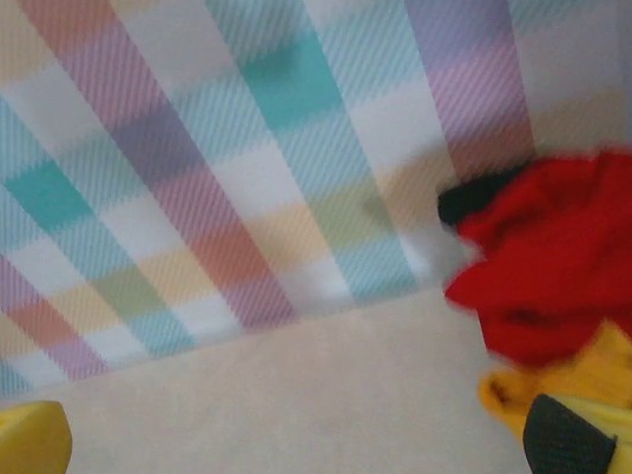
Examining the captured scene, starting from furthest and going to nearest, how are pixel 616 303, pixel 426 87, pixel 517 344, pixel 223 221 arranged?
1. pixel 223 221
2. pixel 426 87
3. pixel 517 344
4. pixel 616 303

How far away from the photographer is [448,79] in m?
0.485

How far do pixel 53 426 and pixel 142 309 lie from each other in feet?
2.074

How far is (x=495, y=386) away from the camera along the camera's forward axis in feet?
0.981

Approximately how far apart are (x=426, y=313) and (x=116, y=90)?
439 mm

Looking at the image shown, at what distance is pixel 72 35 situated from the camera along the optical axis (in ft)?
1.536

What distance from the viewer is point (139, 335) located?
70.7cm

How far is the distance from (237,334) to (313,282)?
0.479 feet

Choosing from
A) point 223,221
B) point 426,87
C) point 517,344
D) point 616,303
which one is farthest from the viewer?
point 223,221

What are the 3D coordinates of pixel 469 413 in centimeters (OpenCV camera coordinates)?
(14.5, 16.7, 44.2)

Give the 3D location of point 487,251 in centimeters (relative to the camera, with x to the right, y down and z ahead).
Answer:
(15.7, 1.4, 43.2)

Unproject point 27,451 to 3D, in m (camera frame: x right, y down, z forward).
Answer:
(-0.050, 0.037, 0.077)

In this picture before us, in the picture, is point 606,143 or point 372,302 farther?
point 372,302

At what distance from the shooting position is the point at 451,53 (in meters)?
0.472

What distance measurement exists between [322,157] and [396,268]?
18.4 cm

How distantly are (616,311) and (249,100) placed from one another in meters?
0.385

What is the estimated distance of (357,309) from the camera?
2.035 ft

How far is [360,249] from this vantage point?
60.2 cm

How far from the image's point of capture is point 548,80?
484 millimetres

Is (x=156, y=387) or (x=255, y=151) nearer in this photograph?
(x=255, y=151)

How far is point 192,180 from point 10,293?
367 mm

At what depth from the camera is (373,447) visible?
450mm

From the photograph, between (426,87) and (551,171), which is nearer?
(551,171)
